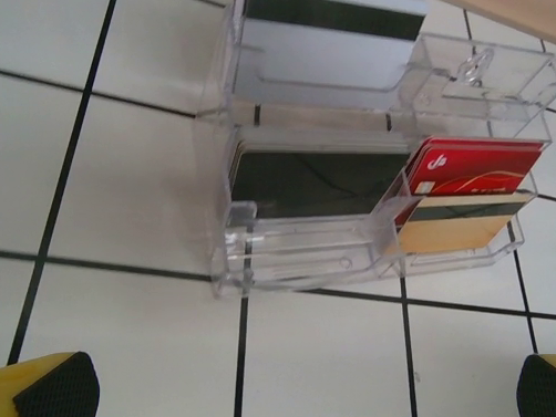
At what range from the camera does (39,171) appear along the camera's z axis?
0.23 metres

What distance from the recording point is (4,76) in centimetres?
24.2

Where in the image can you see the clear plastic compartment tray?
(227, 252)

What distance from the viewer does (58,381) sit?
0.270 feet

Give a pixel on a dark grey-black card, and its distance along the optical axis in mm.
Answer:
(315, 181), 202 mm

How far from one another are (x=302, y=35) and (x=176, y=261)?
0.415 ft

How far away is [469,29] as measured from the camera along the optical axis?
407 millimetres

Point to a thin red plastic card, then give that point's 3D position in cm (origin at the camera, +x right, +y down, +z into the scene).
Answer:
(471,163), at (10.6, -2.5, 23.5)

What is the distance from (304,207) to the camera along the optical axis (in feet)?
0.70

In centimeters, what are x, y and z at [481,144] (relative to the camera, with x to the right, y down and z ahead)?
(11.0, -3.5, 23.0)

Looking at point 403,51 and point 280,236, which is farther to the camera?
point 280,236

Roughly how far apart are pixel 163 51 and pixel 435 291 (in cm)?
23.1

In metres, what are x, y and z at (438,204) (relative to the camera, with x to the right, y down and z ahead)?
(0.088, -0.002, 0.237)

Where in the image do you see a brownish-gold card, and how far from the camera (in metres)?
(460,226), 0.261 metres

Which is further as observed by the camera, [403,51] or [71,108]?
[71,108]

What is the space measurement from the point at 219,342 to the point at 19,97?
0.550 feet

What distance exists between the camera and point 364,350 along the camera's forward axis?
0.24 meters

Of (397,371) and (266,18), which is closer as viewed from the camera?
(266,18)

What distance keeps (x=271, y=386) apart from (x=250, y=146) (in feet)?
0.40

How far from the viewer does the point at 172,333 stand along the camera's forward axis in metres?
0.21

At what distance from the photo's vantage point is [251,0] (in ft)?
0.57
